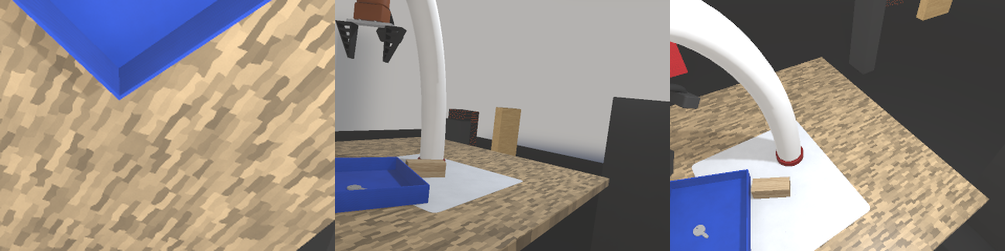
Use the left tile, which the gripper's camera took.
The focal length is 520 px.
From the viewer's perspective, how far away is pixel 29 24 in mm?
399

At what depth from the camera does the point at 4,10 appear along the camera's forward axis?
1.275ft

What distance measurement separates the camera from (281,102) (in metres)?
0.476

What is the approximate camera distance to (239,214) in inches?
22.65

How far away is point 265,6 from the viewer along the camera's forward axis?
410 mm

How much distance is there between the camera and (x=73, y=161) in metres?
0.501
